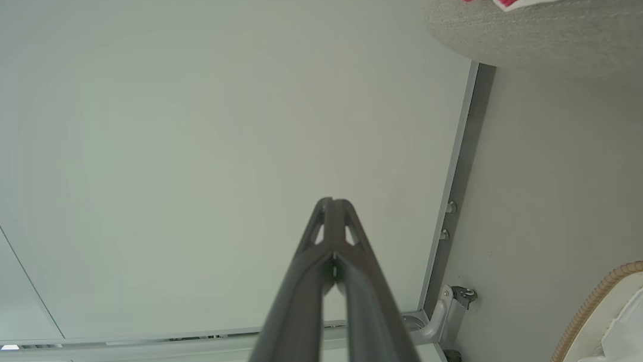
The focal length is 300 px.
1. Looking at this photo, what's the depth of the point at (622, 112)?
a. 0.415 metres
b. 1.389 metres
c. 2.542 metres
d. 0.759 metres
a
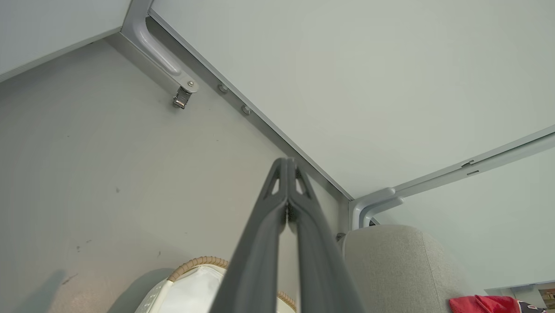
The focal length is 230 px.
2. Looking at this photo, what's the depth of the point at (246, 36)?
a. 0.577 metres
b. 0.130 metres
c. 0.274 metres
a
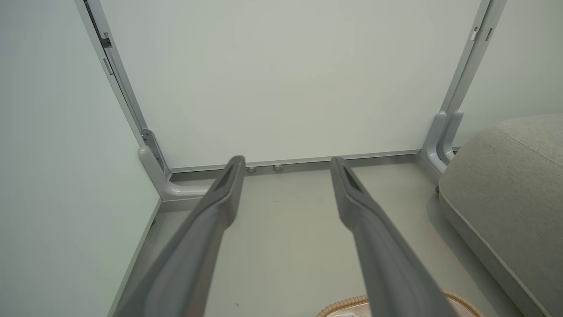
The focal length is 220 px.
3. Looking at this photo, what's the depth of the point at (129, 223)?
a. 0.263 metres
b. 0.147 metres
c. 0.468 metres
c
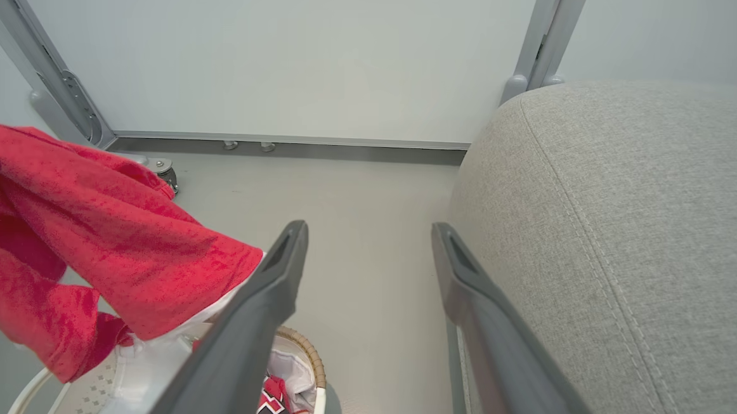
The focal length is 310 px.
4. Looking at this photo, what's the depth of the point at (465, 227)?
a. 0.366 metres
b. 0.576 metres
a
